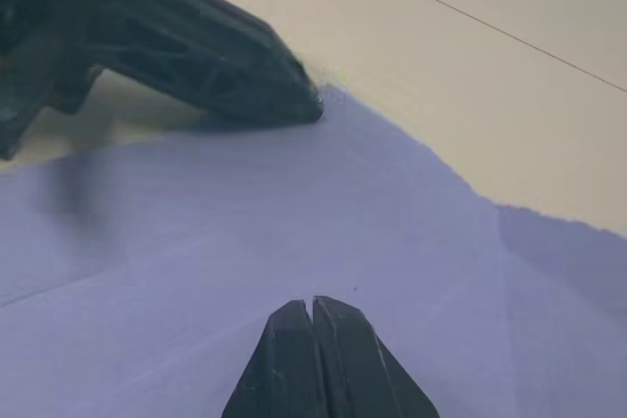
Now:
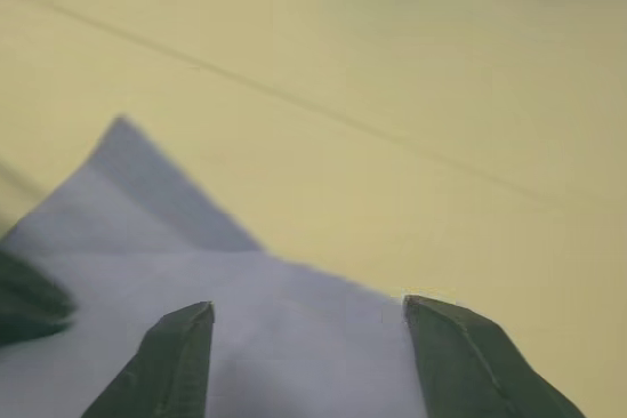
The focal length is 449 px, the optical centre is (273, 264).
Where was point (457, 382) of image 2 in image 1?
on the gripper
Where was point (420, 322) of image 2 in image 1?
on the gripper
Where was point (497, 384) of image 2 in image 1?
on the gripper
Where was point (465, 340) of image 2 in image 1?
on the gripper
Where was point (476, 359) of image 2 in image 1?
on the gripper
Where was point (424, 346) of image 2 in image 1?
on the gripper
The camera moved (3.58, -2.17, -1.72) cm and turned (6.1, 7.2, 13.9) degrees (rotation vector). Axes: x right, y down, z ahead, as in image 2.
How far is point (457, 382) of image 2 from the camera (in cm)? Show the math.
Same point in image 1: it moves with the camera, so can't triangulate
Estimated depth ≈ 7.4 cm
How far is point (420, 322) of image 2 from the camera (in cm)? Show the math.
Same point in image 1: it moves with the camera, so can't triangulate
Estimated depth ≈ 9.0 cm
